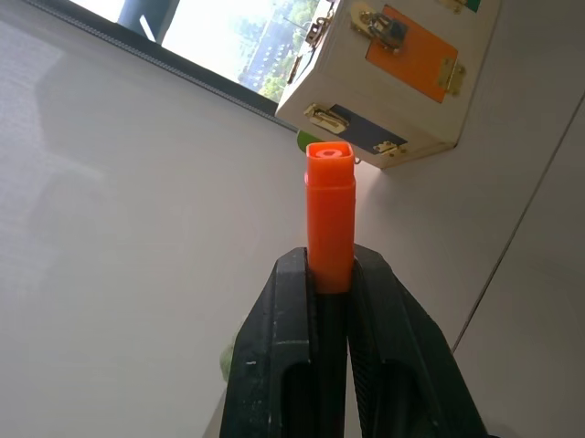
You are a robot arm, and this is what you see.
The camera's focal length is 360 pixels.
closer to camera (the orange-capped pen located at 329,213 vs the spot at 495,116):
The orange-capped pen located at 329,213.
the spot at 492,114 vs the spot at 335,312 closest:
The spot at 335,312.
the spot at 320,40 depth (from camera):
269 millimeters.
